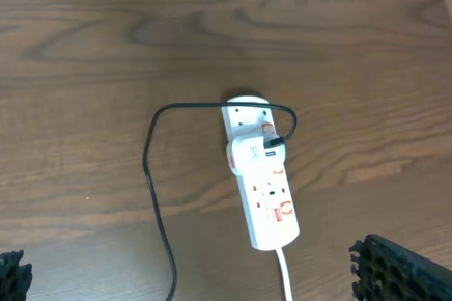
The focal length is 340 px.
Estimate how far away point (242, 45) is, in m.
0.51
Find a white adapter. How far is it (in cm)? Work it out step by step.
Pixel: (256, 163)
Opposite edges: (248, 107), (273, 249)
Size in the image = sqrt((273 - 248)^2 + (249 - 107)^2) = 144 px
True size ≈ 19.2 cm
Distance = focal length * true size / size in the image = 340 * 19.2 / 144 = 45.3 cm
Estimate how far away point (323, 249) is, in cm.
47.7
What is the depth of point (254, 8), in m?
0.52
